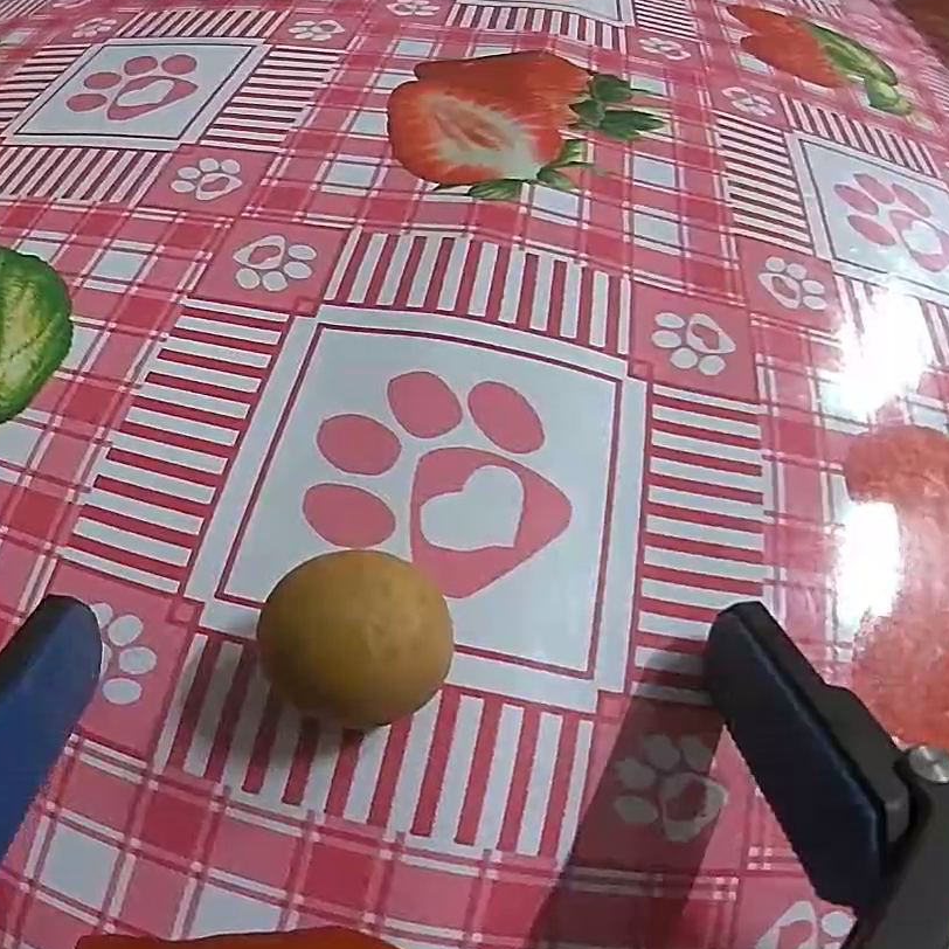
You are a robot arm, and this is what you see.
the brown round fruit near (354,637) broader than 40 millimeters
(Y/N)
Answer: N
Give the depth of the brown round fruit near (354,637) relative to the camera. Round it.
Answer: Looking through the camera, the brown round fruit near (354,637) is about 4 inches away.
